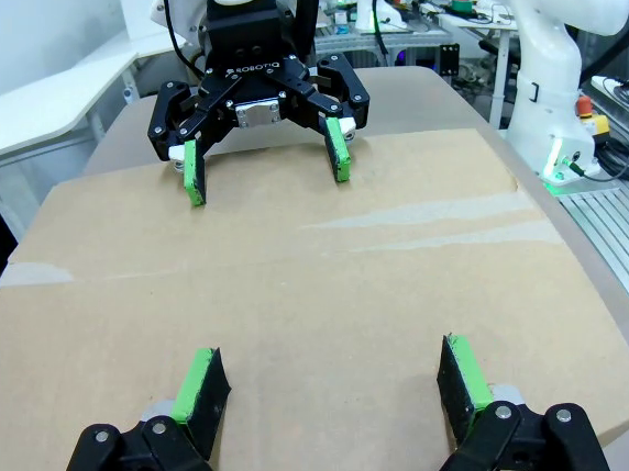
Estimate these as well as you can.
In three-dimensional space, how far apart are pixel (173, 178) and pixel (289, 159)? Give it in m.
My estimate is 0.084 m.
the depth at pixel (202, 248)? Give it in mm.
212 mm or so.
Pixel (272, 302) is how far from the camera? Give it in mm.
I'd estimate 176 mm.
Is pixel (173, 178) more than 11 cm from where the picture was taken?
Yes
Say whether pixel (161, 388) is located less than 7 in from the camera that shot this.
Yes
